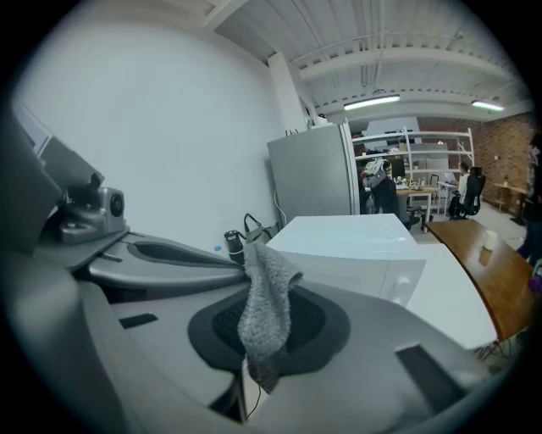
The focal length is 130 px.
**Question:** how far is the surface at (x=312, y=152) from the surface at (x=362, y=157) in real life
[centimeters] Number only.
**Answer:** 262.3

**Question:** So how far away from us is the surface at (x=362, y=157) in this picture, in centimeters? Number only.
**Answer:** 242.3

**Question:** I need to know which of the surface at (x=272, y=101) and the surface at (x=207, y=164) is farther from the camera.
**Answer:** surface at (x=272, y=101)

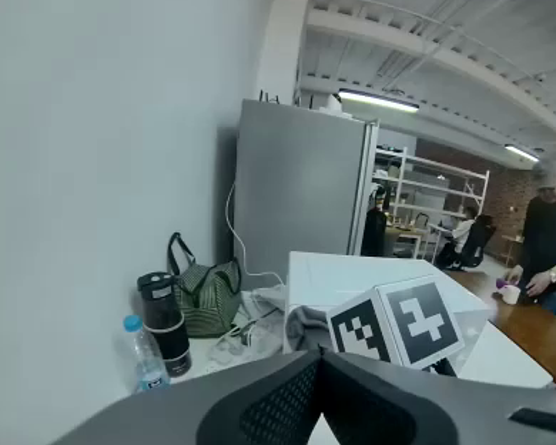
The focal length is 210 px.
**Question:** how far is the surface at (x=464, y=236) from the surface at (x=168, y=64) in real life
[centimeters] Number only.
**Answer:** 384.6

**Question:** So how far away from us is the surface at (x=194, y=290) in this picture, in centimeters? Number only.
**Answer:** 56.7

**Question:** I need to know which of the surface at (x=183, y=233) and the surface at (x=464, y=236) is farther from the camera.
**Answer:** surface at (x=464, y=236)

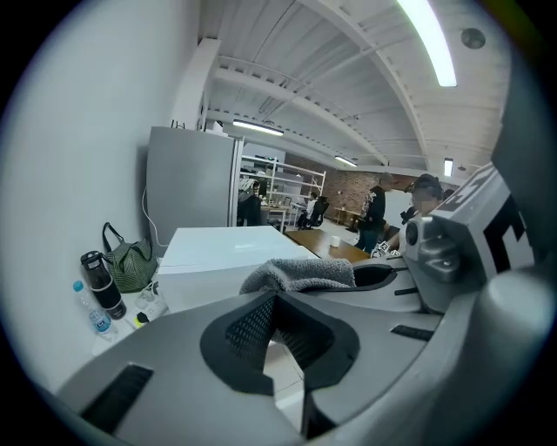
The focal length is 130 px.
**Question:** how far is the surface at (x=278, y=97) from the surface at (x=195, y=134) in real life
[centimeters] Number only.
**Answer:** 190.6

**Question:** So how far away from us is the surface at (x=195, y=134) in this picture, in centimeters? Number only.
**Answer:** 62.0

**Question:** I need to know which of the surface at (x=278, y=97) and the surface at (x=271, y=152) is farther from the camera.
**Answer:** surface at (x=271, y=152)

